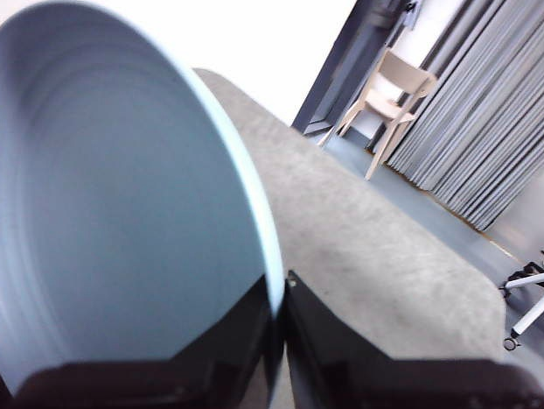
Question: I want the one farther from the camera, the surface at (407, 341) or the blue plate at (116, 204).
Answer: the surface at (407, 341)

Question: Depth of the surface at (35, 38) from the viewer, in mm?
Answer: about 162 mm

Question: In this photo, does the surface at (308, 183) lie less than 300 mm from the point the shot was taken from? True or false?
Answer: false

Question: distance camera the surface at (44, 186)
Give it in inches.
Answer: about 7.8 in

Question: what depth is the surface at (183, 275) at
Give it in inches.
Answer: about 6.4 in

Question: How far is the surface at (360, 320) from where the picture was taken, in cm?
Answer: about 50.4 cm

